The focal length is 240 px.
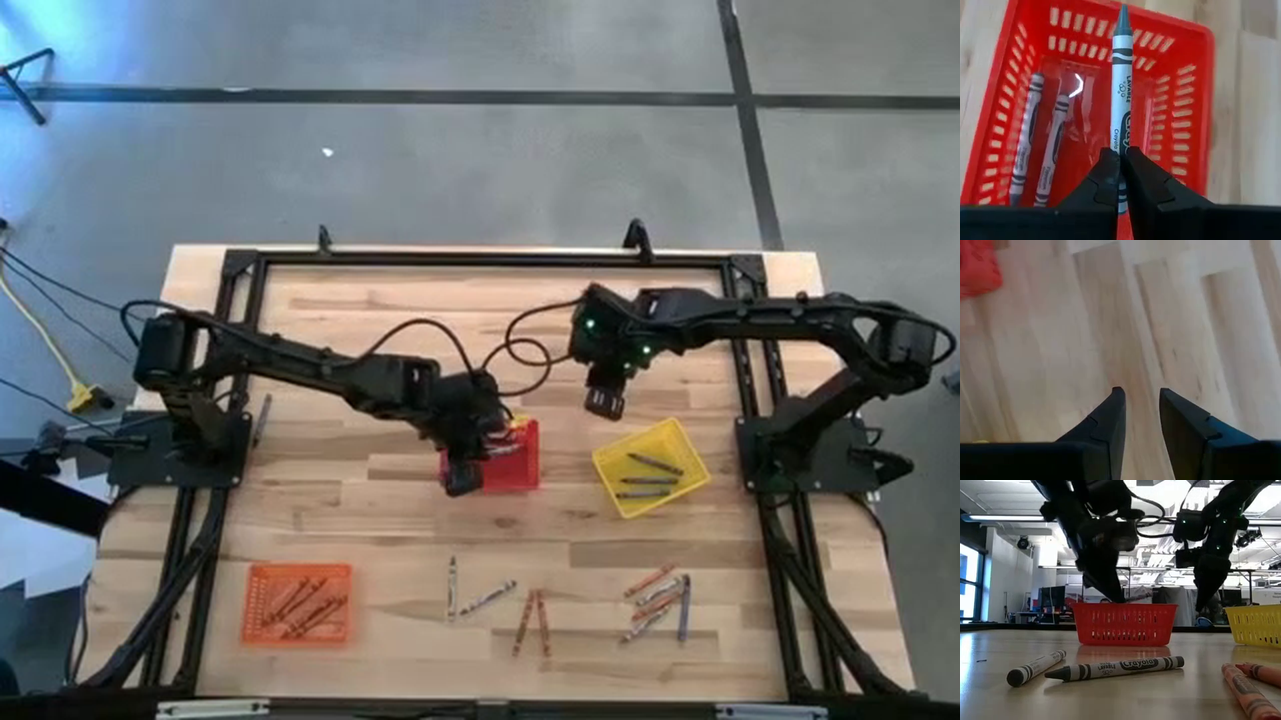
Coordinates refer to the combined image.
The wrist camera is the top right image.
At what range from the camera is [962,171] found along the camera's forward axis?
0.469 feet

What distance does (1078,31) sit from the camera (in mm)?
143

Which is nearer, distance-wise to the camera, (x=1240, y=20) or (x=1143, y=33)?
(x=1143, y=33)

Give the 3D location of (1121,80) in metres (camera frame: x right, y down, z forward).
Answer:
(0.000, -0.016, 0.097)

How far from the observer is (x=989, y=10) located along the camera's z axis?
0.16m

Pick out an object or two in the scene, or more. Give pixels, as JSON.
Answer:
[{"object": "red mesh basket", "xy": [1186, 95]}]

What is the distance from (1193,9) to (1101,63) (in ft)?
0.34

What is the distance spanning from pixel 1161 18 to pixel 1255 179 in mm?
158

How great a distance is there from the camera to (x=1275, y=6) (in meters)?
0.24

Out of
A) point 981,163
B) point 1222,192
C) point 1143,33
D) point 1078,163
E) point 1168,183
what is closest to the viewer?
point 1168,183

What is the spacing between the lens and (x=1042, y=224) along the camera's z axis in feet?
0.11

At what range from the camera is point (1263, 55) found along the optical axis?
0.744 feet

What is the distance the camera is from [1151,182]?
0.237ft

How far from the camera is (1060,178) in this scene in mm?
158

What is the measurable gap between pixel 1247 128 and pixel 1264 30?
0.10m

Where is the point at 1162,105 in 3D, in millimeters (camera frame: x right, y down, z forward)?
(29, -10, 171)

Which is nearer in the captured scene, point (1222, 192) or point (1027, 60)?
point (1027, 60)
